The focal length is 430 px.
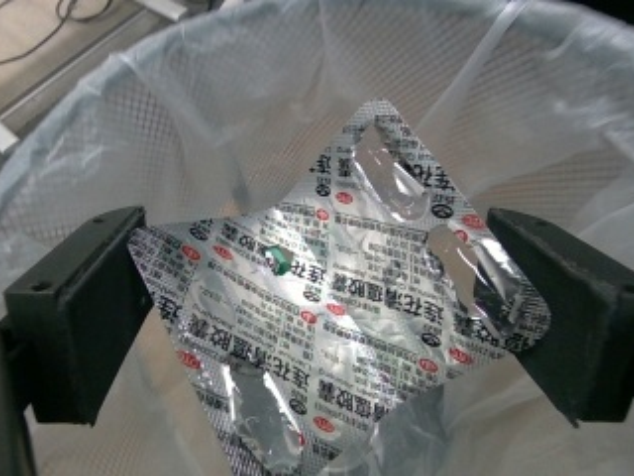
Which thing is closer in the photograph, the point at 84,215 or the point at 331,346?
the point at 331,346

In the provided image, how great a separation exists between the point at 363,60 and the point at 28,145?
131 millimetres

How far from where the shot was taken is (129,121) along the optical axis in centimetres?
16.1

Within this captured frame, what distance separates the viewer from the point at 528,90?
160 millimetres

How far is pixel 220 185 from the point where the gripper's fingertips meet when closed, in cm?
12.6

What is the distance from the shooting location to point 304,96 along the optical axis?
7.57 inches

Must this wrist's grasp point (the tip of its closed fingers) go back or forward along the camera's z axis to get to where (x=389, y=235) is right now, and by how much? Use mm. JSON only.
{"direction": "back", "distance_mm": 22}

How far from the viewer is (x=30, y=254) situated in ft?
0.447

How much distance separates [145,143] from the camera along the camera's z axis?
17.2 centimetres

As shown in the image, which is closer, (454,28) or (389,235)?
(389,235)

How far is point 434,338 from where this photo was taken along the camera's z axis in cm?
8.7

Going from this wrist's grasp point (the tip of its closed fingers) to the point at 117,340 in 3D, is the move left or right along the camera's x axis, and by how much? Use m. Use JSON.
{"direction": "left", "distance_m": 0.043}

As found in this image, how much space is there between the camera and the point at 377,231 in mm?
90

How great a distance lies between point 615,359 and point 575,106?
10.7 centimetres

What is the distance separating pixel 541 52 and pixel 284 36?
93mm

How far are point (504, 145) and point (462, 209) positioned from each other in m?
0.109

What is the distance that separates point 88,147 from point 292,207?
0.098 metres

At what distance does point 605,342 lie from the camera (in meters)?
0.074

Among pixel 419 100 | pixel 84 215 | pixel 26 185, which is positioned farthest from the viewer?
pixel 419 100

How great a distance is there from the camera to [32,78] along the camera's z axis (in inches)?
57.13

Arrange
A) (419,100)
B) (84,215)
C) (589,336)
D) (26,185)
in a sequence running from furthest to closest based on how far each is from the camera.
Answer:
1. (419,100)
2. (84,215)
3. (26,185)
4. (589,336)

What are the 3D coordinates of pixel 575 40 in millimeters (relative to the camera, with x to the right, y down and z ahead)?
(83, -64, 144)

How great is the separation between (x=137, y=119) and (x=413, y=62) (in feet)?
0.369

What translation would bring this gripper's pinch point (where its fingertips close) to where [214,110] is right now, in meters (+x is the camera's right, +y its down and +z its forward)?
(-0.046, -0.057, 0.069)

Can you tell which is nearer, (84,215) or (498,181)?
(84,215)

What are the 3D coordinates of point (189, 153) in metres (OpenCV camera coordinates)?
(-0.058, -0.038, 0.191)

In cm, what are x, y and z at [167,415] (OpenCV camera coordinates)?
(-8.1, 9.6, 22.7)
